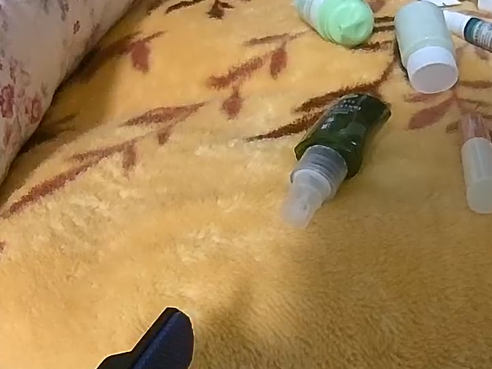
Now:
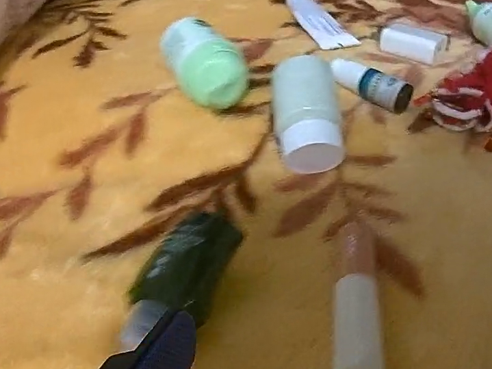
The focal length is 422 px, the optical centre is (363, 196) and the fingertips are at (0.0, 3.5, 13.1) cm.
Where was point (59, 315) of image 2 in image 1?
[228, 172]
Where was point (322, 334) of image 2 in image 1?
[453, 182]
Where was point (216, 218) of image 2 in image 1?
[369, 98]
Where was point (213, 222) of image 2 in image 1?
[367, 100]
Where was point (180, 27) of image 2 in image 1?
out of view
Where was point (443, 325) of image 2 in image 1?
out of view
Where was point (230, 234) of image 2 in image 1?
[380, 111]
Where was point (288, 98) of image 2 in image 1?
[411, 31]
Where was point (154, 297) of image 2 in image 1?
[325, 143]
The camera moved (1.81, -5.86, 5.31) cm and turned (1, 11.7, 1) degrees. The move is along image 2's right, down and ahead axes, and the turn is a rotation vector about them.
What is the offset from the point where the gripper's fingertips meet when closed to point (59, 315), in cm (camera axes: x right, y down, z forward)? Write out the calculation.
Match in image 1: (228, 172)
Lens distortion: too large to triangulate
Estimated depth ≈ 14.3 cm
Right of the camera ≈ -13.3 cm
Down from the camera ≈ 5.2 cm
From the fingertips = (right, down, depth) − fingertips = (-13.3, 5.2, 14.3) − (0.0, 3.5, 13.1) = (-13.3, 1.7, 1.2) cm
Would closing now pinch that exact spot? no
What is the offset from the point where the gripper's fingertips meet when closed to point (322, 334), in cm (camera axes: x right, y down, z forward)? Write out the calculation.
Match in image 1: (453, 182)
Lens distortion: small
Corrected for the turn = (453, 182) rotated by (-1, -11.7, -1) degrees = (365, 189)
Shift in y = 189 − 334 = -145 px
Pixels from centre = 189 − 196 = -7 px
Depth = (focal length × move down − pixels from centre × move ahead) ÷ shift = (422 × (-5.86) − (-7) × 5.31) ÷ (-145) = (-2472.92 − (-37.17)) ÷ (-145) = -2435.75 ÷ (-145) = 16.8 cm
Right of the camera ≈ -1.7 cm
Down from the camera ≈ 5.7 cm
From the fingertips = (right, down, depth) − fingertips = (-1.7, 5.7, 16.8) − (0.0, 3.5, 13.1) = (-1.7, 2.2, 3.7) cm
Would closing now pinch that exact spot? no
